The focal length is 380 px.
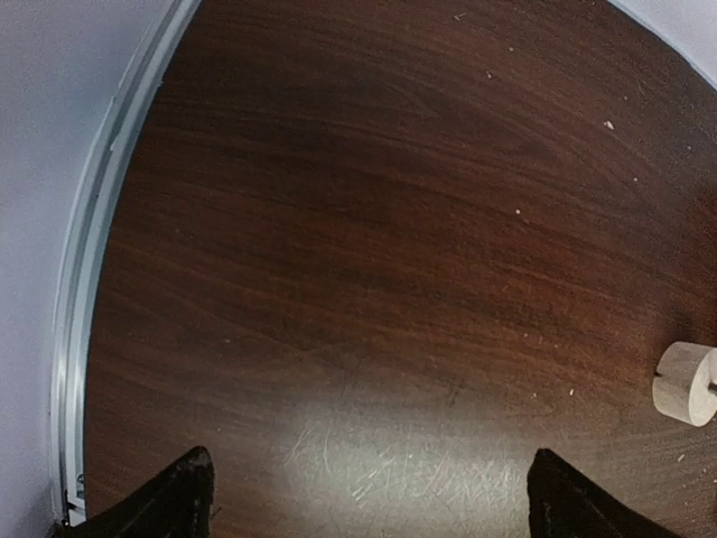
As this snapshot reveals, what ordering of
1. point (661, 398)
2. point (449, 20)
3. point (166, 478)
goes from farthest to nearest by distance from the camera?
point (661, 398)
point (449, 20)
point (166, 478)

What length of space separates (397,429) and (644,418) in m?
0.258

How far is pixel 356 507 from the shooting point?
24.2 centimetres

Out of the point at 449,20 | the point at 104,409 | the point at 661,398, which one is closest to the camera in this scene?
the point at 104,409

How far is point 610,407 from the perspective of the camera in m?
0.277

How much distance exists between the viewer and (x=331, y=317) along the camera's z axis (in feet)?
0.780

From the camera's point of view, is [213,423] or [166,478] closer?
[166,478]

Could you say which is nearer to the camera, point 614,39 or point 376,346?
point 376,346

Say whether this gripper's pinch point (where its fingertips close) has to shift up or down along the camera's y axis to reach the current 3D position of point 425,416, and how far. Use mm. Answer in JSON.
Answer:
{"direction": "down", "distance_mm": 41}

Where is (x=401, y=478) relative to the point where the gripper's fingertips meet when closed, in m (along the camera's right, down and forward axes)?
(0.023, 0.090, 0.154)

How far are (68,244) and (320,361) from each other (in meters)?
0.202

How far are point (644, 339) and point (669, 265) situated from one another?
0.079 meters

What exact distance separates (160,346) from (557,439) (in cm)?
31.0

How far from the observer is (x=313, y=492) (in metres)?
0.237

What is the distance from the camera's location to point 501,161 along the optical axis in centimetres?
25.6

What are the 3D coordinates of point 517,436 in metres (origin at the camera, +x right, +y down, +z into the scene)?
(0.116, 0.121, 0.261)

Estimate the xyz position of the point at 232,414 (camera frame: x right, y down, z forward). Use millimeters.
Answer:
(-89, 88, 228)

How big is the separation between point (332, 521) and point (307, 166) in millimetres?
252

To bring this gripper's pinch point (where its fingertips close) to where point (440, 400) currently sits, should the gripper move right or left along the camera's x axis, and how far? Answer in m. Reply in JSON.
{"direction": "right", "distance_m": 0.050}

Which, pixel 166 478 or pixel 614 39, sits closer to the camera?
pixel 166 478

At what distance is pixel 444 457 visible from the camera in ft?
0.826

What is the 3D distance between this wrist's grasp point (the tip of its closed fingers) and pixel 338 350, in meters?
0.147

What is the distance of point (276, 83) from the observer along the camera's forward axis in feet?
0.755

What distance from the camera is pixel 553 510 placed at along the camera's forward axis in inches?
3.04

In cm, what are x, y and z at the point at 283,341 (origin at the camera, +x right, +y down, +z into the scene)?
(-5.3, 3.9, 23.3)

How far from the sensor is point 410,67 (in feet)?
0.801

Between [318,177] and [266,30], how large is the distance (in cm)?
12.4
